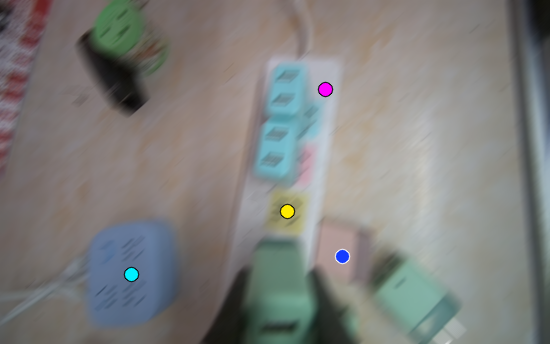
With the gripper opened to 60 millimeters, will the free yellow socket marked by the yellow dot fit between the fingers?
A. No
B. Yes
B
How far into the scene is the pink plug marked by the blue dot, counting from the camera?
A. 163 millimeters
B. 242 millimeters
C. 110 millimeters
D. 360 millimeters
A
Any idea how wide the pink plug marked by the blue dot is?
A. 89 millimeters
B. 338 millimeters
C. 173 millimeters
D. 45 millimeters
D
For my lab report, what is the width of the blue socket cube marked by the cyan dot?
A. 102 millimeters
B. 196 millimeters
A
